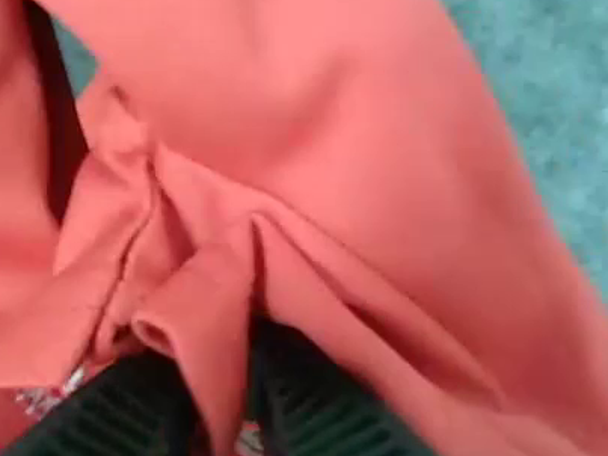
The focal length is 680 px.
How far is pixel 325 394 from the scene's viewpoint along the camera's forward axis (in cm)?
10.7

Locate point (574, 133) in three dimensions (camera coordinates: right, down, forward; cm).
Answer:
(6.3, -2.2, 16.2)

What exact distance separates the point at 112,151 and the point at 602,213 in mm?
115

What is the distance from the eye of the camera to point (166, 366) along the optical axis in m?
0.113

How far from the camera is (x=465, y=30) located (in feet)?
0.498

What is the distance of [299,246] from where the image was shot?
12.8cm

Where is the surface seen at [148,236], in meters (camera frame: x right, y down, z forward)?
(-0.028, 0.002, 0.123)

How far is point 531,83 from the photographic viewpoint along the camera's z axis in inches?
6.20

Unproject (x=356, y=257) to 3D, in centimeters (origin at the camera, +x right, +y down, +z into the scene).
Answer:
(1.0, 0.6, 12.8)

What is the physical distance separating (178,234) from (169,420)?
0.038 m

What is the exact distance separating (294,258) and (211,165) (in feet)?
0.076

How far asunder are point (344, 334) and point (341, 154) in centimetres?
3.3

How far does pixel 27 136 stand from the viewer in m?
0.123

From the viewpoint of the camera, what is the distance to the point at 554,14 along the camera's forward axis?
0.156 m

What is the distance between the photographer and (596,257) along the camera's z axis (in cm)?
16.8

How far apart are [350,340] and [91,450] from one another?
0.053 meters

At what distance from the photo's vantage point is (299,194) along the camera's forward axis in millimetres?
126

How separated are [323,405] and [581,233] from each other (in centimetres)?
9.2
